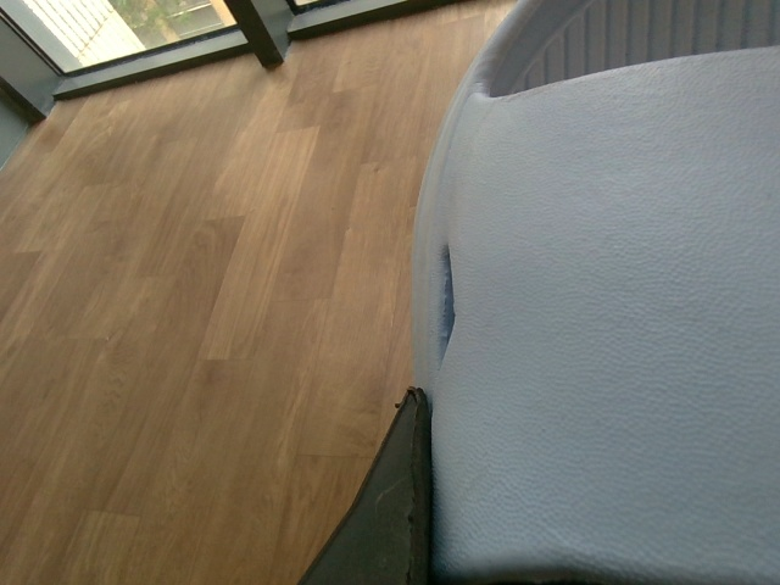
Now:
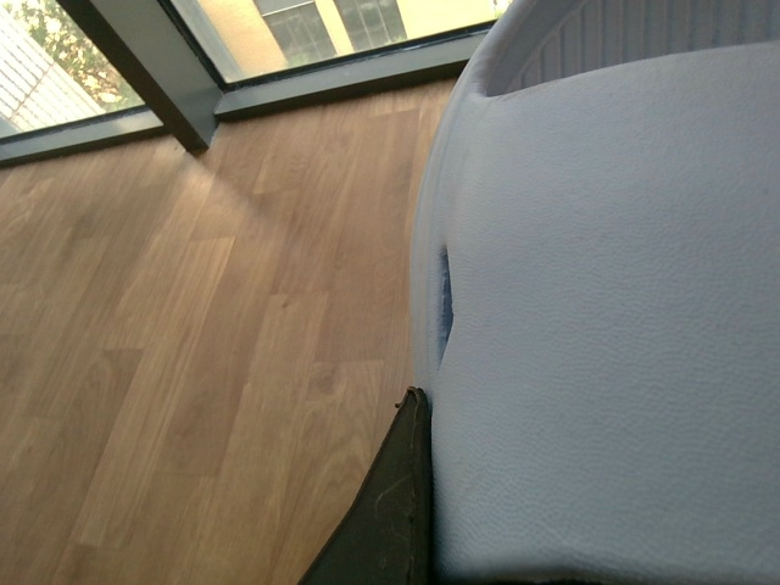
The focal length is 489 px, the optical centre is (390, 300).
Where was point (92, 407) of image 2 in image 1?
moved
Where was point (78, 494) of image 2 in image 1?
moved
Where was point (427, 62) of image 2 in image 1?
out of view
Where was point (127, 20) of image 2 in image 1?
out of view
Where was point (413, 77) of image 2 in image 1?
out of view
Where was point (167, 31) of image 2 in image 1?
out of view
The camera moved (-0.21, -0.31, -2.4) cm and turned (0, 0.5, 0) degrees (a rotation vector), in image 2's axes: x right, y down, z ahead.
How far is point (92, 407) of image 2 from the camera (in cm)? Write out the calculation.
Match in image 1: it moved, so can't triangulate
Depth ≈ 6.2 cm
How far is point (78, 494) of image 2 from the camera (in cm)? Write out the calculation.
Match in image 1: it moved, so can't triangulate
Depth ≈ 5.6 cm
